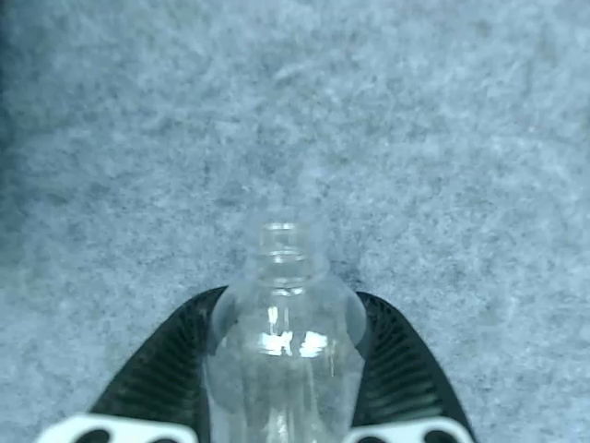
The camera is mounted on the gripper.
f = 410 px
**Question:** How far away does pixel x=335, y=90 sit from the point where this was shot? Round it.
**Answer:** approx. 10 centimeters

**Question:** Would you say pixel x=455, y=133 sits under 5.3 centimeters away from the camera?
**Answer:** no

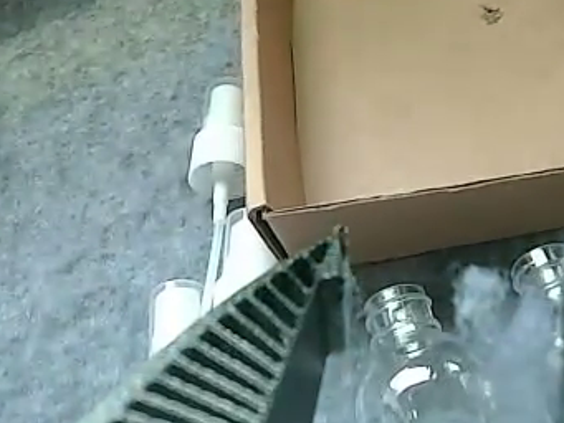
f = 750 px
**Question:** How far away does pixel x=28, y=341 sit from the point where this was shot? Round it.
**Answer:** approx. 26 centimeters

**Question:** Would you say pixel x=138, y=23 sits under 64 centimeters away from the camera?
**Answer:** yes

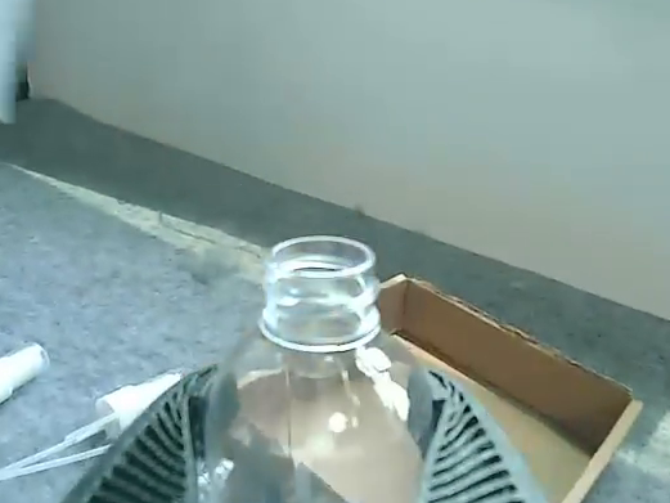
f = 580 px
**Question:** How far away does pixel x=0, y=161 sit from the point where this was shot? Round it.
**Answer:** approx. 55 centimeters

**Question:** Would you say pixel x=136, y=241 sits under 80 centimeters away from the camera?
**Answer:** yes

